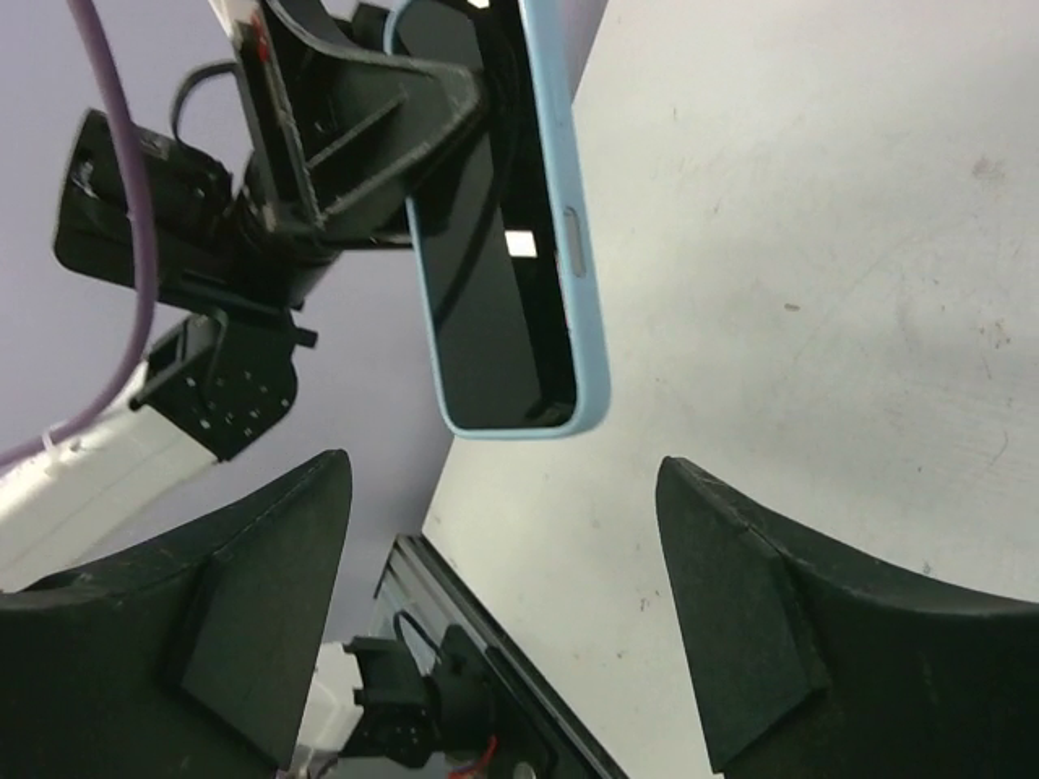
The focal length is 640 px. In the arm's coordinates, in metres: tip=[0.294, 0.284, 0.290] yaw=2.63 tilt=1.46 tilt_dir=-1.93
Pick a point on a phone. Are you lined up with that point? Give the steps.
Phone: at (495, 218)
Where the gripper would land if lowered straight down: (1010, 603)
Gap right in the picture ≈ -0.002 m
Gap up in the picture ≈ 0.080 m
Picture right, in the arm's axes = (cos(yaw), sin(yaw)) = (cos(2.63), sin(2.63)) = (-0.872, 0.490)
Picture up, in the arm's axes = (-sin(yaw), cos(yaw)) = (-0.490, -0.872)
Move = gap right · picture right + gap up · picture up = -0.002 · (-0.872, 0.490) + 0.080 · (-0.490, -0.872) = (-0.037, -0.071) m
Target = tip + move = (0.294, 0.284) + (-0.037, -0.071) = (0.257, 0.213) m
Length of the move = √((-0.037)² + (-0.071)²) = 0.080 m
Lined up (within 0.02 m)? 0.080 ≥ 0.02, so no
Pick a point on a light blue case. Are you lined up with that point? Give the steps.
Light blue case: at (543, 25)
Where the gripper would land if lowered straight down: (1010, 603)
Gap right in the picture ≈ 0.037 m, after correcting for the viewing angle (in raw pixels, the point is left of the landing spot)
Gap up in the picture ≈ 0.111 m
Picture right, in the arm's axes = (cos(yaw), sin(yaw)) = (cos(2.63), sin(2.63)) = (-0.872, 0.490)
Picture up, in the arm's axes = (-sin(yaw), cos(yaw)) = (-0.490, -0.872)
Move = gap right · picture right + gap up · picture up = 0.037 · (-0.872, 0.490) + 0.111 · (-0.490, -0.872) = (-0.087, -0.079) m
Target = tip + move = (0.294, 0.284) + (-0.087, -0.079) = (0.207, 0.205) m
Length of the move = √((-0.087)² + (-0.079)²) = 0.118 m
Lined up (within 0.02 m)? 0.118 ≥ 0.02, so no
